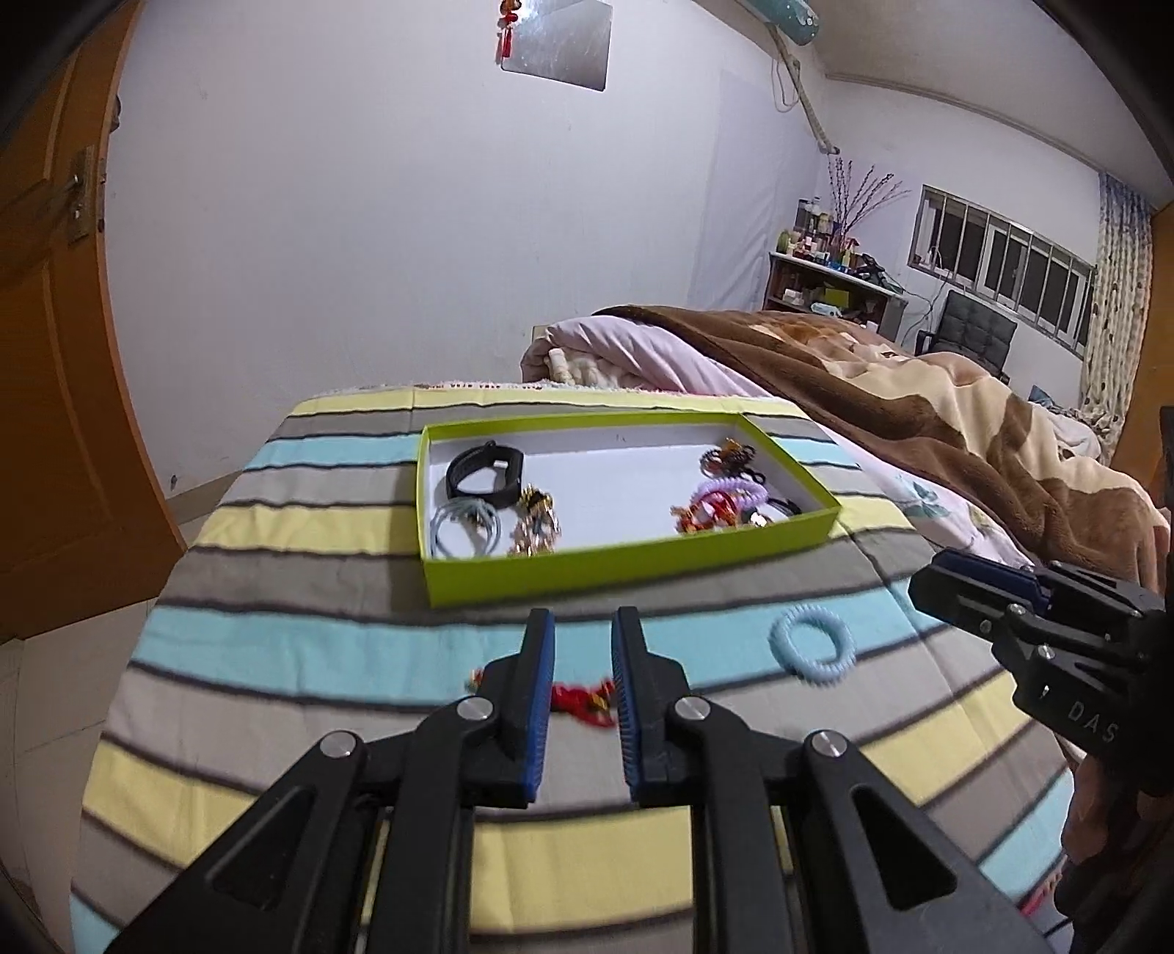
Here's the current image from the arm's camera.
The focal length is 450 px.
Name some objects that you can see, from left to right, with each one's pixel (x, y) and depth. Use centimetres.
light blue hair tie: [475, 512]; 27.8 cm
black smart wristband: [487, 455]; 32.8 cm
gold hair clip: [537, 530]; 27.2 cm
red beaded bracelet: [593, 707]; 18.6 cm
green and white tray: [613, 480]; 33.8 cm
red beaded bracelet: [713, 508]; 29.7 cm
purple hair tie: [748, 493]; 32.7 cm
light blue hair tie: [783, 648]; 21.7 cm
wooden cabinet: [869, 301]; 186.0 cm

